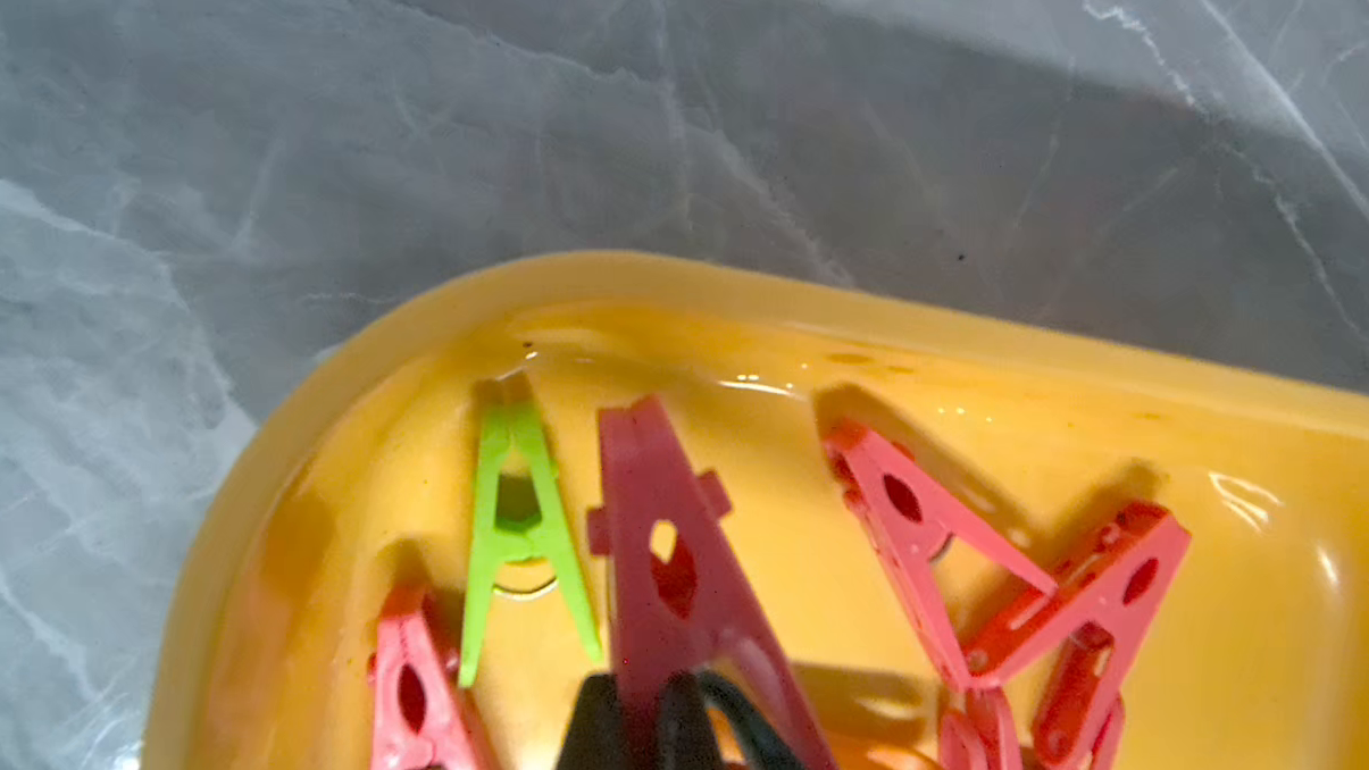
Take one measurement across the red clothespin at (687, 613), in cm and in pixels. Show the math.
Real span ≈ 1.8 cm
Opposite edges: (611, 645), (751, 588)
Apparent span = sqrt((751 - 611)^2 + (645 - 588)^2) = 151 px
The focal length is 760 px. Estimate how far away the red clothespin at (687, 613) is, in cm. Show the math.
Depth = focal length * real span / apparent span = 760 * 1.8 / 151 = 9.1 cm
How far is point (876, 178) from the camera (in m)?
0.165
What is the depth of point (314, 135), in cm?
14.8
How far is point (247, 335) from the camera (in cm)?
14.6
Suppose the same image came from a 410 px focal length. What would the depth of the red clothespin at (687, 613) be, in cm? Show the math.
Depth = focal length * real span / apparent span = 410 * 1.8 / 151 = 4.9 cm
